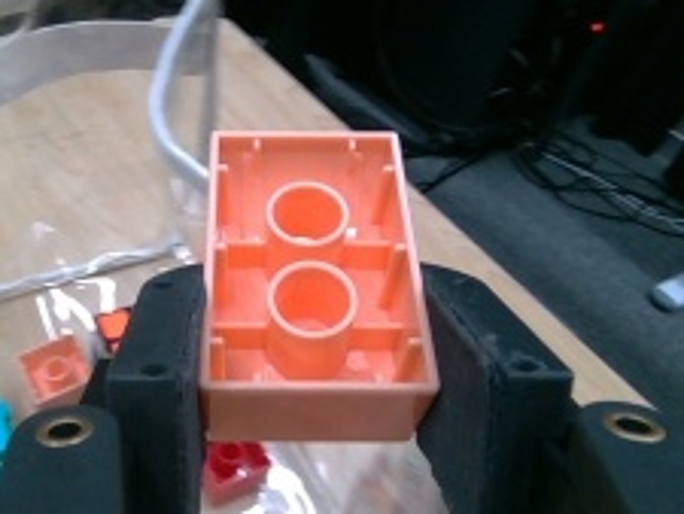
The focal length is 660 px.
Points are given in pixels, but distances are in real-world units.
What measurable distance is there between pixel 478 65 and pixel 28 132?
137.8 cm

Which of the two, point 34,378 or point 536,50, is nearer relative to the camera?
point 34,378

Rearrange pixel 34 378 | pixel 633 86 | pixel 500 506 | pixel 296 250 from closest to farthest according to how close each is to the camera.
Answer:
pixel 500 506, pixel 296 250, pixel 34 378, pixel 633 86

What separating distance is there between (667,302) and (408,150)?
0.71 m

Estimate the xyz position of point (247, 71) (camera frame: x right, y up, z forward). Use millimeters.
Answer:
(-90, 175, 620)

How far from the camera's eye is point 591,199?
6.268 ft

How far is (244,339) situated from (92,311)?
0.31 metres

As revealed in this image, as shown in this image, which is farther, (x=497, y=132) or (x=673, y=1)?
(x=673, y=1)

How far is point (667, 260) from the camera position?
1799 millimetres

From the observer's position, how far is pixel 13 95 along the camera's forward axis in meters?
0.27

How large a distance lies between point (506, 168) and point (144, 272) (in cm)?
161.9

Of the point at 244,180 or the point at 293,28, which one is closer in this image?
the point at 244,180

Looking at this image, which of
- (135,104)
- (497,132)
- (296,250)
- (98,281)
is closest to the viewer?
(296,250)

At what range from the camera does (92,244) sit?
41.3cm

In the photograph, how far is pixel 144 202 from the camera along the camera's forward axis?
0.46 meters

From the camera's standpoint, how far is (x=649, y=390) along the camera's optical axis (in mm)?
1437

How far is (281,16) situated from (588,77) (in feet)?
2.42

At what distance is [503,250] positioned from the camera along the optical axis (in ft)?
5.37

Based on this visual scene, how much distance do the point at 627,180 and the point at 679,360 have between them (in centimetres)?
67.3

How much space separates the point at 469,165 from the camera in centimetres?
186.8

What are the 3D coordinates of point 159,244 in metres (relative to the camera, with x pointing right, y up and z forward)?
(-0.121, 0.008, 0.426)

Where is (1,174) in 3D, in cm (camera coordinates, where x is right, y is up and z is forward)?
(-23.7, 5.8, 43.4)

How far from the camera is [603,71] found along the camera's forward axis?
2134 mm
